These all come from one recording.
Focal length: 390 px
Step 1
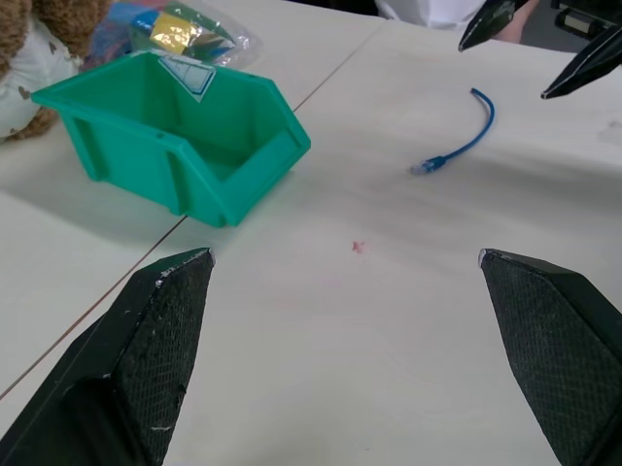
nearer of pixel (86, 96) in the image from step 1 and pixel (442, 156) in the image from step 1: Pixel (86, 96) in the image from step 1
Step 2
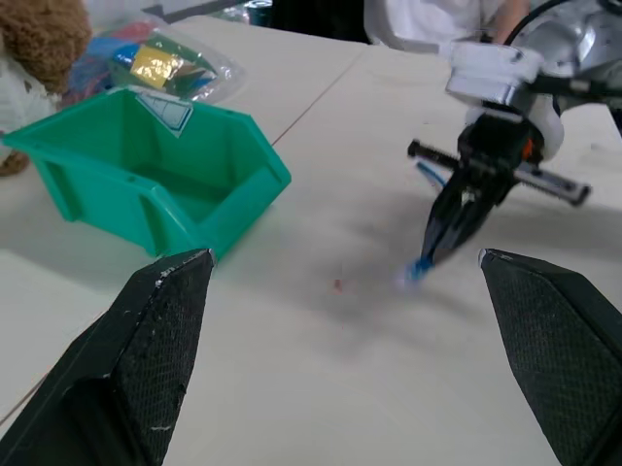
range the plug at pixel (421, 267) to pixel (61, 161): 10.2 in
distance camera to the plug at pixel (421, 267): 10.8 in
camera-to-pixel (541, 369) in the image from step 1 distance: 3.0 in
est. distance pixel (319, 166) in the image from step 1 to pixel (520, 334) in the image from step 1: 10.9 in
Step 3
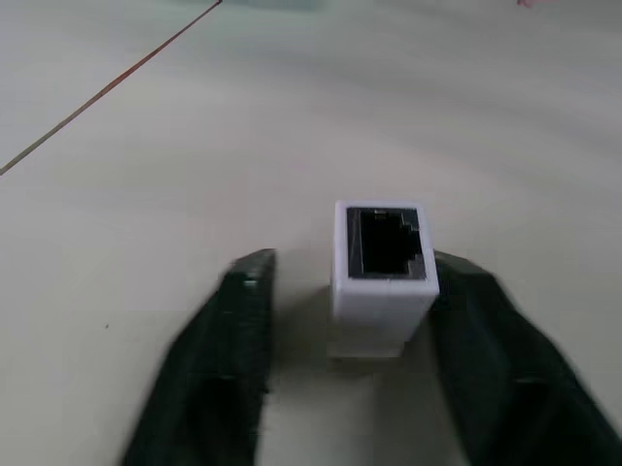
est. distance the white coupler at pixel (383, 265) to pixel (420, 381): 1.1 in
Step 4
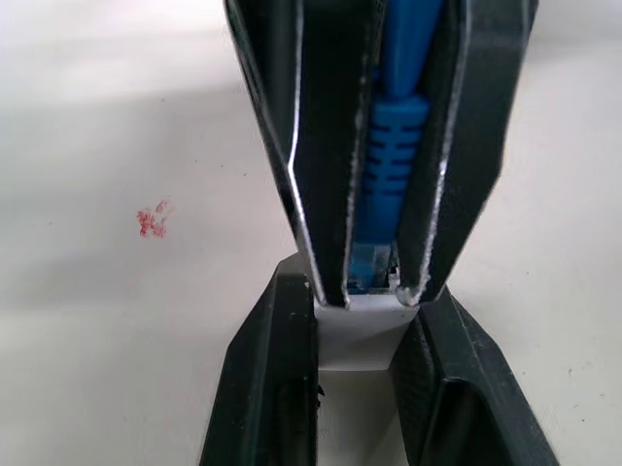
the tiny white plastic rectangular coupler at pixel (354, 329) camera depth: 2.7 in
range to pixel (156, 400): 3.6 in
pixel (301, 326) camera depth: 2.6 in
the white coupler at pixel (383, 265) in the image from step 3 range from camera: 3.3 in
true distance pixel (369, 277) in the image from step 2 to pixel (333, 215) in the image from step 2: 2.8 in
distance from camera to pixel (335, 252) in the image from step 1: 10.9 in
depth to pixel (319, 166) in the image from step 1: 13.5 in
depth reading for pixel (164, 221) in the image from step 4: 4.6 in
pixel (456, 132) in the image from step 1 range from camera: 15.2 in
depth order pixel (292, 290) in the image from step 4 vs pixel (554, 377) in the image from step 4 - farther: Pixel (554, 377) in the image from step 4
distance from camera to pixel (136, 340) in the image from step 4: 3.9 in
